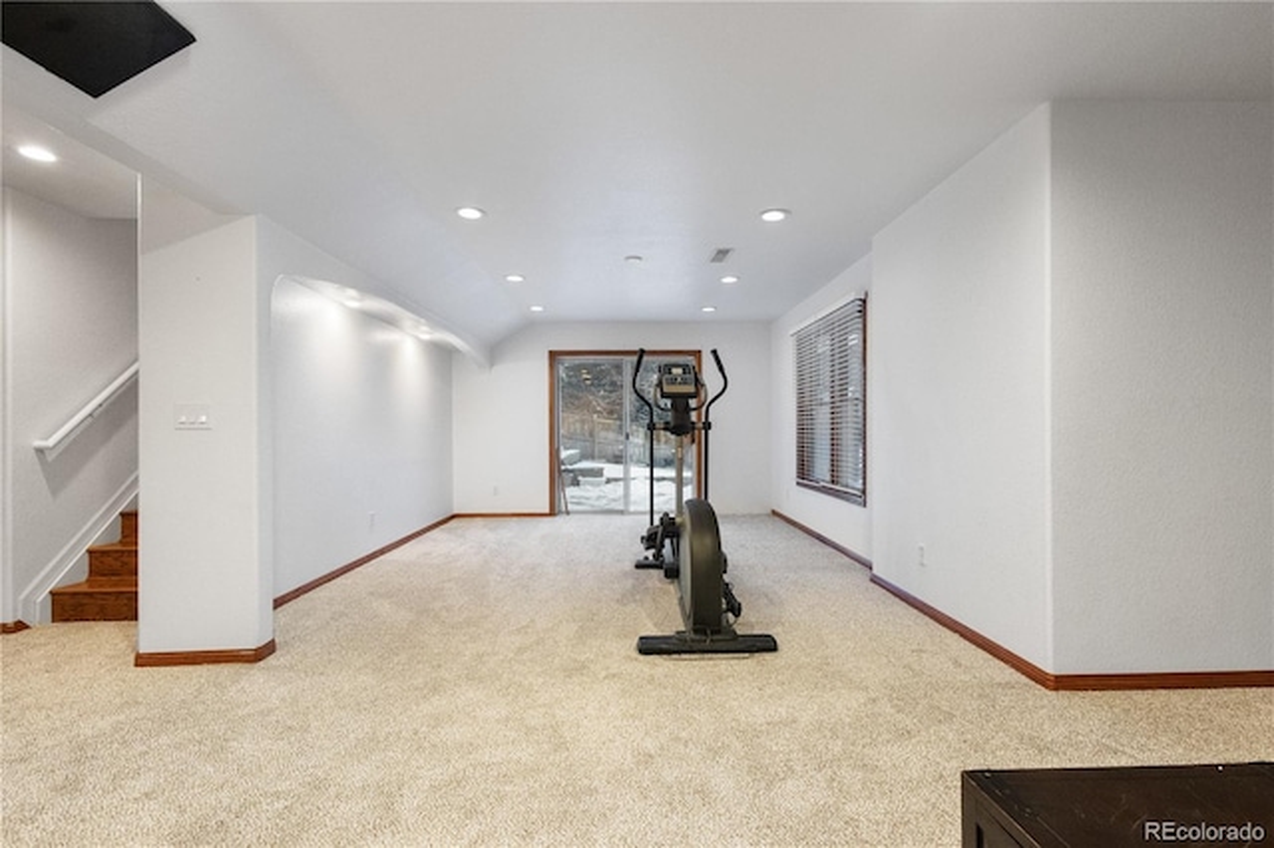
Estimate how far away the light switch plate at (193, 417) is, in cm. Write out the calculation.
Edge pixels: (174, 417), (210, 417)
Physical span ≈ 17.1 cm
Span in pixels = 210 − 174 = 36 px
Focal length ≈ 600 px
Depth = focal length × physical span / span in pixels = 600 × 17.1 / 36 = 285.0 cm
